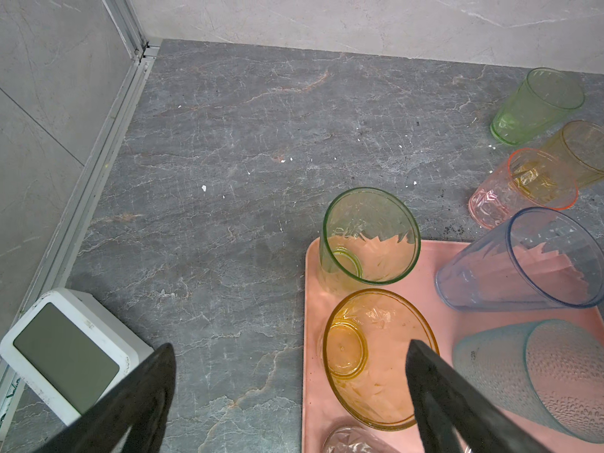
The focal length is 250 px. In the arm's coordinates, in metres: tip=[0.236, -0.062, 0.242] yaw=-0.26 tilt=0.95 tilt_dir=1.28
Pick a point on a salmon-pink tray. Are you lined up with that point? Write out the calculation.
Salmon-pink tray: at (452, 324)
Going straight down, the gripper lands at: (282, 357)
Error right in the image: about 0.216 m
Error up in the image: about 0.033 m
Image right, in the arm's axes = (cos(yaw), sin(yaw)) = (cos(-0.26), sin(-0.26)) = (0.966, -0.257)
Image up, in the arm's axes = (-sin(yaw), cos(yaw)) = (0.257, 0.966)
Move = error right * image right + error up * image up = 0.216 * (0.966, -0.257) + 0.033 * (0.257, 0.966) = (0.217, -0.024) m
Target = tip + move = (0.236, -0.062) + (0.217, -0.024) = (0.453, -0.086) m
Length of the move = sqrt(0.217^2 + (-0.024)^2) = 0.218 m
Lined up (within 0.02 m)? 0.218 >= 0.02, so no
